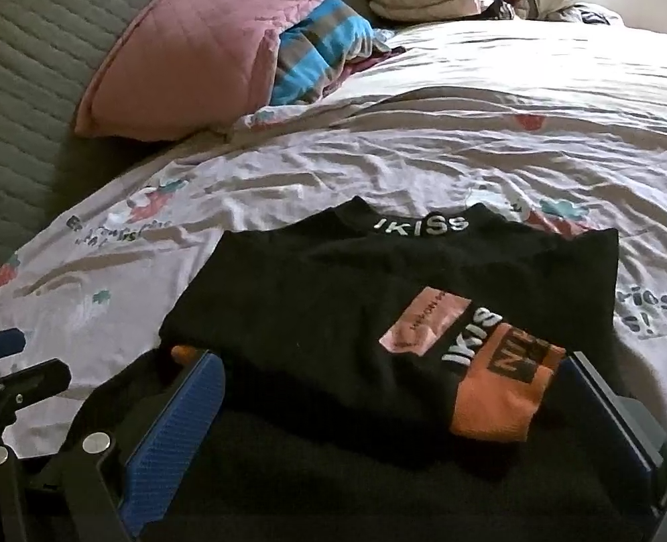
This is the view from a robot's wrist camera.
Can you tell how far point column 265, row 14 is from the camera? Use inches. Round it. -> ~28in
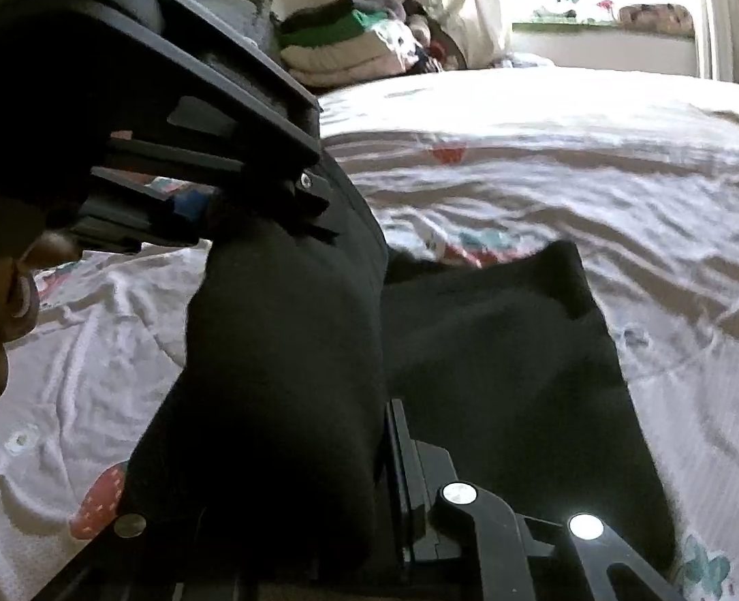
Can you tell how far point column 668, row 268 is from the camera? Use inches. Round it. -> ~10in
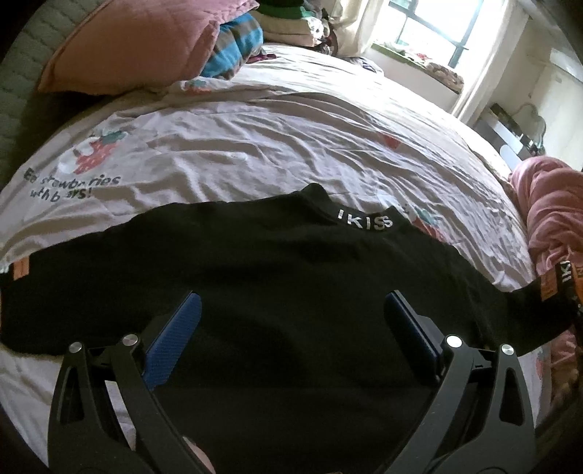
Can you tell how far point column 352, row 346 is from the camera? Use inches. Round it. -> ~7in
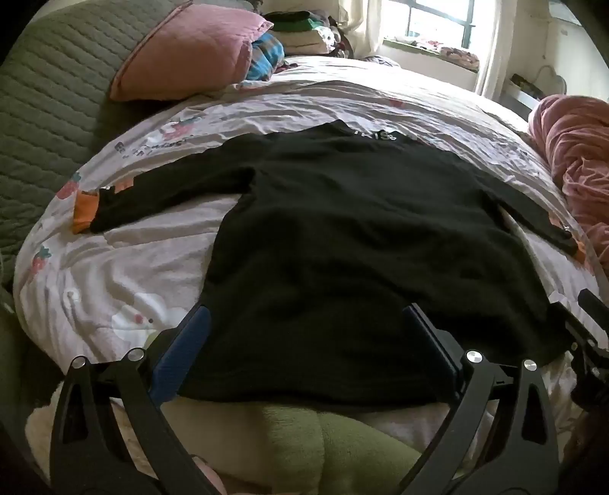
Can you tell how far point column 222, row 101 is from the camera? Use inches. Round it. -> ~22in
